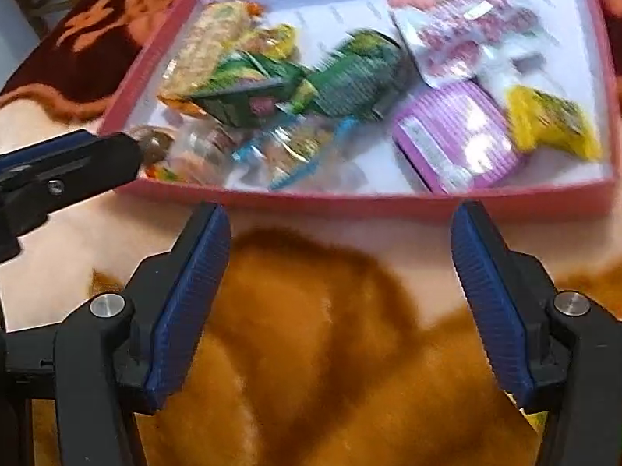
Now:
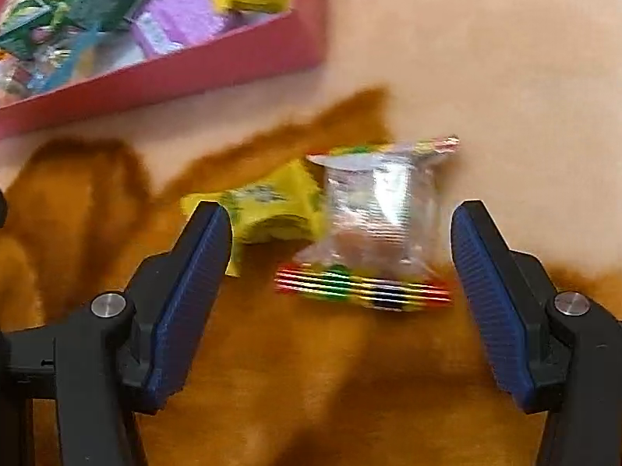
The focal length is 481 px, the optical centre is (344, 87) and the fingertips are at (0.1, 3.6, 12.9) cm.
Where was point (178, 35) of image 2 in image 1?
[459, 156]
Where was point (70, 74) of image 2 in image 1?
[314, 171]
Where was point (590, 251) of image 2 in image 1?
out of view
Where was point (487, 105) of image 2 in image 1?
out of view
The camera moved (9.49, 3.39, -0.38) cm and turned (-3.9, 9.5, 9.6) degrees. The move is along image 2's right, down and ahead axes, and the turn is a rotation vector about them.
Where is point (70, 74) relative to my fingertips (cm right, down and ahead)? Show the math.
In image 1: (314, 171)
Lens distortion: too large to triangulate
Depth by eye ≈ 21.4 cm
Right of the camera ≈ -13.8 cm
Down from the camera ≈ -0.7 cm
From the fingertips = (right, down, depth) - fingertips = (-13.8, -0.7, 21.4) - (0.1, 3.6, 12.9) = (-13.9, -4.3, 8.5) cm
Would the fingertips close on that exact spot? no
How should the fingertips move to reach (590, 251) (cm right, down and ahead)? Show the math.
In image 1: out of view, so can't triangulate
Depth by eye ≈ 12.3 cm
Right of the camera ≈ 7.3 cm
Down from the camera ≈ 4.8 cm
From the fingertips = (right, down, depth) - fingertips = (7.3, 4.8, 12.3) - (0.1, 3.6, 12.9) = (7.2, 1.2, -0.6) cm
Would the fingertips close on that exact spot? no
